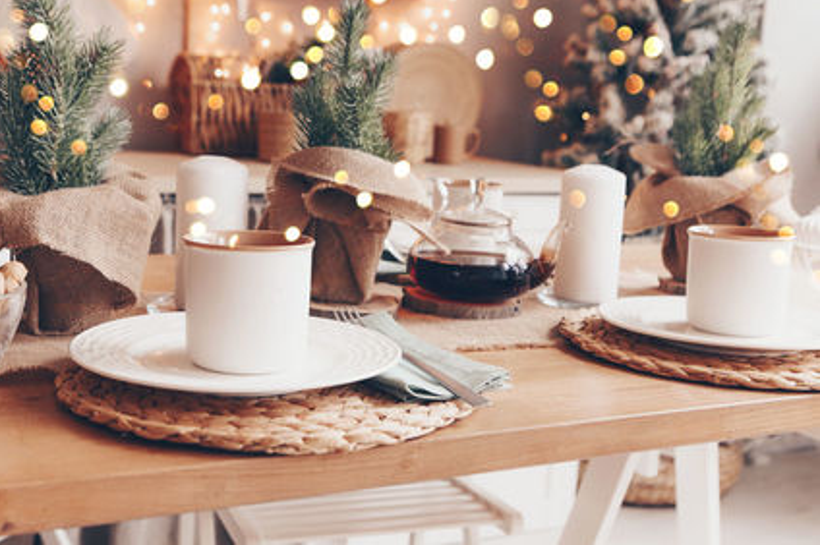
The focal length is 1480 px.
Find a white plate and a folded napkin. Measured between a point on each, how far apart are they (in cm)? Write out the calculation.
White plate: at (175, 368), depth ≈ 118.7 cm
Folded napkin: at (436, 356), depth ≈ 130.4 cm
Difference in the image plane ≈ 21.8 cm
Depth difference = 130.4 − 118.7 = 11.7 cm
Total distance = √(difference in the image plane² + depth difference²) = √(21.8² + 11.7²) = 24.7 cm
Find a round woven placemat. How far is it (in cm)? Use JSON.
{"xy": [256, 418], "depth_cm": 113.5}
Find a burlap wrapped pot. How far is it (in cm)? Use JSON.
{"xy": [60, 240], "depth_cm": 130.2}
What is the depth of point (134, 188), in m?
1.398
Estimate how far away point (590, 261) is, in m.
1.616
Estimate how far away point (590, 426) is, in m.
1.194
